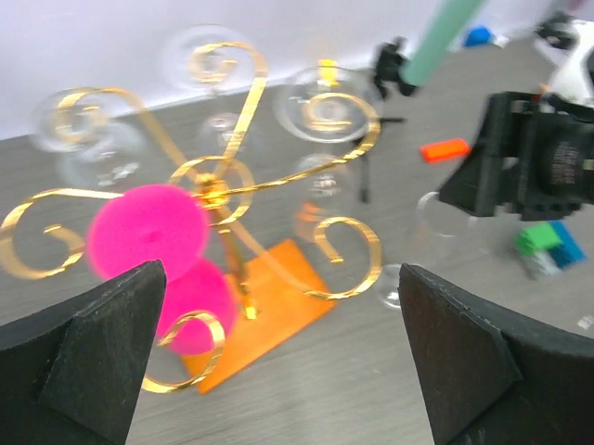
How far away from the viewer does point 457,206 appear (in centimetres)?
37.5

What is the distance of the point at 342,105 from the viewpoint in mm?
281

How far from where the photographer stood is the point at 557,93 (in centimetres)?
31.1

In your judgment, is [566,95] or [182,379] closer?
[566,95]

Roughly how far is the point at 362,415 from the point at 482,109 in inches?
22.74

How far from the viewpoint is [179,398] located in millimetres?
503

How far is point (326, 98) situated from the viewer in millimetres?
281

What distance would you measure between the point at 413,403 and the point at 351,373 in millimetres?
86

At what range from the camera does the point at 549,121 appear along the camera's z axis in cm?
30.2

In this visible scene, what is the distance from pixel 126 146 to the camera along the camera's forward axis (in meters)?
0.30

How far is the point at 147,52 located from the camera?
643mm

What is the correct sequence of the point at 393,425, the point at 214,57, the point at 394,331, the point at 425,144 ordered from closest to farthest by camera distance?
the point at 214,57 → the point at 393,425 → the point at 394,331 → the point at 425,144

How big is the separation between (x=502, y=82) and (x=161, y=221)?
0.77 m

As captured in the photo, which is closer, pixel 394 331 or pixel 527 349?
pixel 527 349

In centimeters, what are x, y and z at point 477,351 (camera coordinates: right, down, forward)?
(4.0, 2.9, 9.0)

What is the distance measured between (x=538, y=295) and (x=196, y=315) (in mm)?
547

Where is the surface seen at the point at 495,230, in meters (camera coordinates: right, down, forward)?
(0.311, 0.012, 0.634)

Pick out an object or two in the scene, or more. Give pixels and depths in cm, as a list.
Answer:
- rack (213, 190): 27.3 cm
